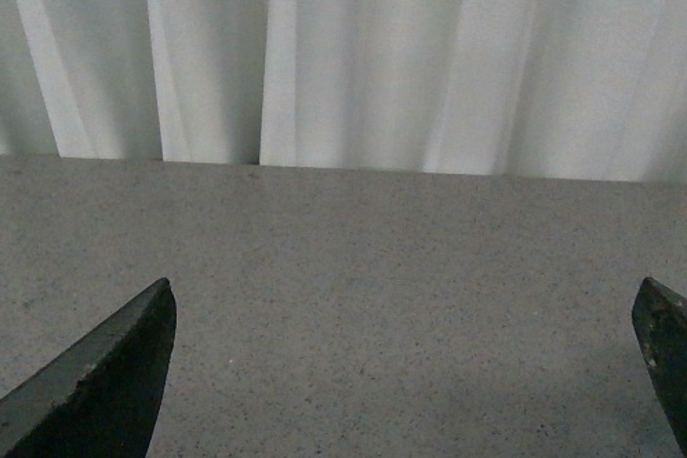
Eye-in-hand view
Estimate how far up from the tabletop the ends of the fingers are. Approx. 264 millimetres.
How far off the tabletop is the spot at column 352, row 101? Approx. 90 millimetres.
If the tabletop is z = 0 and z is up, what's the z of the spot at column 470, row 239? Approx. 0 millimetres.
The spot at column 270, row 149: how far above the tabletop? Approx. 24 millimetres.
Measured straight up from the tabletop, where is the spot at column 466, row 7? Approx. 202 millimetres.
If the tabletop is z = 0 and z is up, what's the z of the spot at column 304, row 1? Approx. 206 millimetres.
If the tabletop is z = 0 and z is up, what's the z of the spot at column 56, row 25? Approx. 176 millimetres.
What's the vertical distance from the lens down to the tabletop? Approx. 335 millimetres.
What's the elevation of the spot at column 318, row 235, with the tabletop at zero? Approx. 0 millimetres.
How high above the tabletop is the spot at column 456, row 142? Approx. 42 millimetres.
